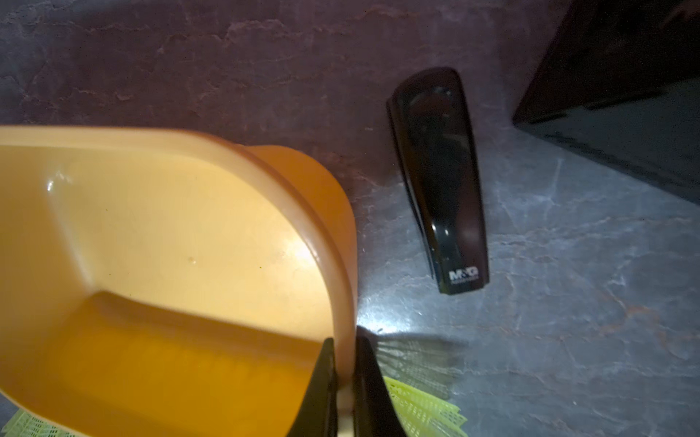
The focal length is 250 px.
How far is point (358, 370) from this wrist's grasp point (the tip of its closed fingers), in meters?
0.02

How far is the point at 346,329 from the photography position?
0.07 m

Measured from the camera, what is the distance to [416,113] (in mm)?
100

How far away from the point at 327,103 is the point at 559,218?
0.485 ft

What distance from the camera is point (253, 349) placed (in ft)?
0.58

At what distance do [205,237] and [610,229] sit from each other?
0.24m

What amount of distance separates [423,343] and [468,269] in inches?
3.00

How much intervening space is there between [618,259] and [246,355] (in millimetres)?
239

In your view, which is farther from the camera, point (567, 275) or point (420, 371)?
point (420, 371)

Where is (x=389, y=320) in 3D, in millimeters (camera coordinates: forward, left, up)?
(168, -31, -68)

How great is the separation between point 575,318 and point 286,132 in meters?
0.21

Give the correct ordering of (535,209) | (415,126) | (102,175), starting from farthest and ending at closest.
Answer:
(102,175)
(535,209)
(415,126)

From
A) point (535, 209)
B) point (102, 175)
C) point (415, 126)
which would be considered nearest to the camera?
point (415, 126)

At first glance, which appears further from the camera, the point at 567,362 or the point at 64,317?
the point at 64,317

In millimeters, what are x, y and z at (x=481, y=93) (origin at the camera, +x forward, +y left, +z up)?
(134, -74, 61)

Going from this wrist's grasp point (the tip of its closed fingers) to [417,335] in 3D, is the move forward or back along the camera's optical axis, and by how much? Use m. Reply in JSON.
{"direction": "forward", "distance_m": 0.072}

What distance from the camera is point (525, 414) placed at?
0.17m

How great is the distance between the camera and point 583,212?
13.7 cm

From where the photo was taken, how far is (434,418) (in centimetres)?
17.7

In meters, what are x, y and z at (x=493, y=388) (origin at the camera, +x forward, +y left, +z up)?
(0.166, -0.100, -0.110)

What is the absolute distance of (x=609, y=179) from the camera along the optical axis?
0.433ft

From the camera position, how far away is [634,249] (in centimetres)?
13.6

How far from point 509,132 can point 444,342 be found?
12.9 centimetres

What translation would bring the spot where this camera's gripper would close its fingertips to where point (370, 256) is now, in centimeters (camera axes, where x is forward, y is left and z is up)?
(6.7, -1.6, 2.5)

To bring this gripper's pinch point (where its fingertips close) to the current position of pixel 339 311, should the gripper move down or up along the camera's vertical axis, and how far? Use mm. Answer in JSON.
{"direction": "up", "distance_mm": 25}

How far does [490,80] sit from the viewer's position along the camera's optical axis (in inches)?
5.21

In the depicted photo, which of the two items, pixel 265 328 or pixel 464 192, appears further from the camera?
pixel 265 328
